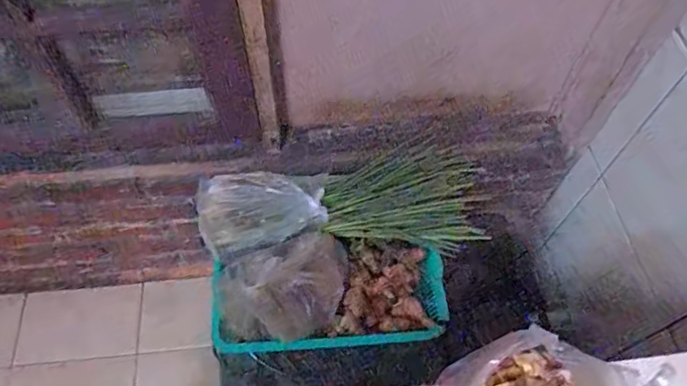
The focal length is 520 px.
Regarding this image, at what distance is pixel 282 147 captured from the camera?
105.0 centimetres

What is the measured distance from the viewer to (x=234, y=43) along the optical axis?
875 millimetres

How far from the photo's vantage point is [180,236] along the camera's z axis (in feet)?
3.948

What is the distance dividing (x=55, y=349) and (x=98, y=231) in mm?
391

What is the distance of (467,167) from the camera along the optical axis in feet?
3.342

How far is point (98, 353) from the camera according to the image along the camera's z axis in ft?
4.284

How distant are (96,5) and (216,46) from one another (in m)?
0.190

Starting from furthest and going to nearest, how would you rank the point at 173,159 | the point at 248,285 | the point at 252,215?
the point at 173,159 → the point at 252,215 → the point at 248,285

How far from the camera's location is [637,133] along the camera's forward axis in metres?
0.920

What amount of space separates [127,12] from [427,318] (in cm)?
69.0

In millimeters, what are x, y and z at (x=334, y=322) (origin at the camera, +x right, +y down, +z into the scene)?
(-15, 218, 870)

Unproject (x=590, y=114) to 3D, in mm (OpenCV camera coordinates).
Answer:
(494, -158, 1033)

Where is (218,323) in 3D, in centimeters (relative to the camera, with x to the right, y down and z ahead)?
(-20.5, 21.3, 84.6)

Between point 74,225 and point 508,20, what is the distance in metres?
0.967

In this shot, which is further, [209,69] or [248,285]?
[209,69]

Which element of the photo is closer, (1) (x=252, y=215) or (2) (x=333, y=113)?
(1) (x=252, y=215)

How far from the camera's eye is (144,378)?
4.275ft

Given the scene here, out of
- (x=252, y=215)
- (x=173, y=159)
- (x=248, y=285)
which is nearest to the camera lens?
(x=248, y=285)

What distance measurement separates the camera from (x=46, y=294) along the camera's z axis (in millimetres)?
1337

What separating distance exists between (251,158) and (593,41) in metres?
0.680

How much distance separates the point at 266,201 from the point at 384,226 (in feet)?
0.701

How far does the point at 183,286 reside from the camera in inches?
54.19

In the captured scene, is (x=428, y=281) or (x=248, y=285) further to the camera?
(x=428, y=281)
